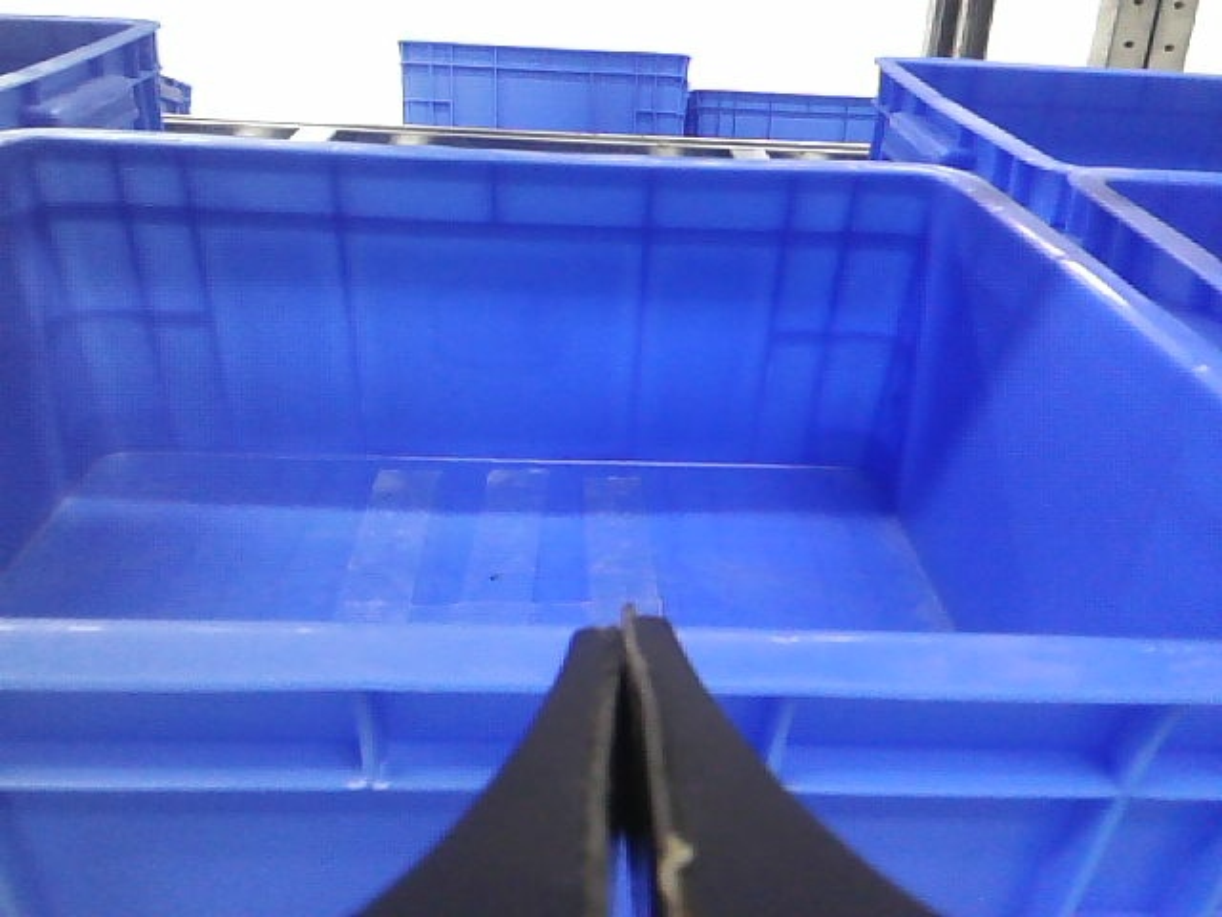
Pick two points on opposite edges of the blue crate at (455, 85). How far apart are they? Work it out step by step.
True size ~ 42.6 cm
Edges: (403, 82), (686, 95)
Apparent size = sqrt((686 - 403)**2 + (95 - 82)**2) = 283 px
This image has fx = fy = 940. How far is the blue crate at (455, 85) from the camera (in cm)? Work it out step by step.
Depth = focal length * true size / apparent size = 940 * 42.6 / 283 = 141.5 cm
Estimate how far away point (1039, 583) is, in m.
0.332
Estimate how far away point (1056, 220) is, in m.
0.443
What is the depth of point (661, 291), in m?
0.447
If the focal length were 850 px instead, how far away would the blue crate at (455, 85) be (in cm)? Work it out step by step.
Depth = focal length * true size / apparent size = 850 * 42.6 / 283 = 128.0 cm
